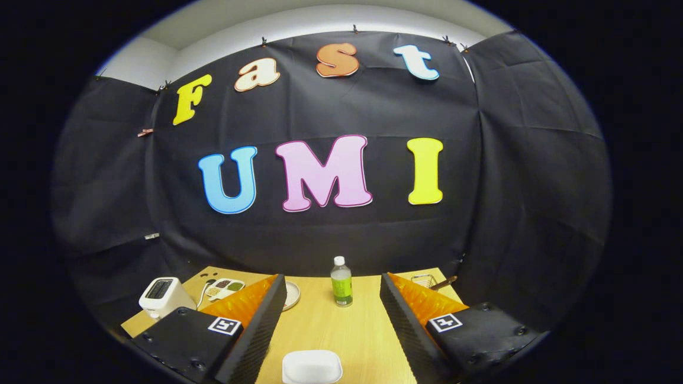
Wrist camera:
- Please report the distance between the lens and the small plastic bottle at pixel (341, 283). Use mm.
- Around 494 mm
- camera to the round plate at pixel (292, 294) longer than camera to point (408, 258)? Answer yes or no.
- No
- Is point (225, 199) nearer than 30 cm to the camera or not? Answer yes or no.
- No
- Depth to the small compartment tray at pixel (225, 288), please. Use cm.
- Around 60 cm
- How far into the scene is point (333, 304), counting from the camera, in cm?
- Around 54 cm
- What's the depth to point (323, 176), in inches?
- Around 29 in
